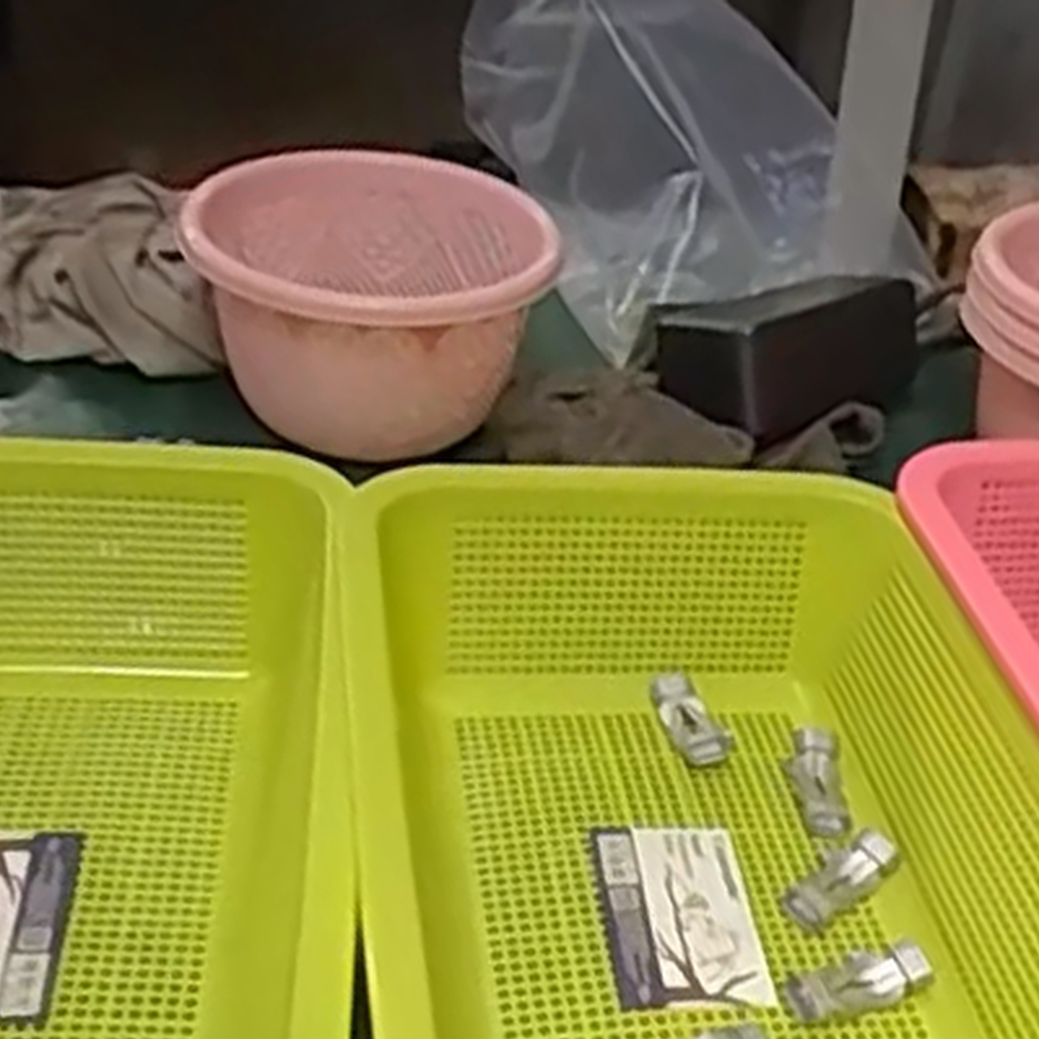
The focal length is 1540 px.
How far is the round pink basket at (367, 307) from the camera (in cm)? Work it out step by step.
Edges: (180, 250), (560, 250)
Actual span ~ 15.7 cm
Apparent span = 560 - 180 = 380 px
Depth = focal length * actual span / apparent span = 1540 * 15.7 / 380 = 63.6 cm
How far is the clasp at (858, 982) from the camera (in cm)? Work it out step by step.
Edges: (787, 1002), (931, 966)
Actual span ~ 4.1 cm
Apparent span = sqrt((931 - 787)**2 + (1002 - 966)**2) = 148 px
Depth = focal length * actual span / apparent span = 1540 * 4.1 / 148 = 42.7 cm
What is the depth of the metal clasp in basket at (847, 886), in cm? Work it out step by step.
Edges: (795, 922), (890, 838)
Actual span ~ 3.8 cm
Apparent span = sqrt((890 - 795)**2 + (922 - 838)**2) = 127 px
Depth = focal length * actual span / apparent span = 1540 * 3.8 / 127 = 46.1 cm
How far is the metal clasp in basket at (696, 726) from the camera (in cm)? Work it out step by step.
Edges: (655, 677), (718, 765)
Actual span ~ 3.6 cm
Apparent span = sqrt((718 - 655)**2 + (765 - 677)**2) = 108 px
Depth = focal length * actual span / apparent span = 1540 * 3.6 / 108 = 51.3 cm
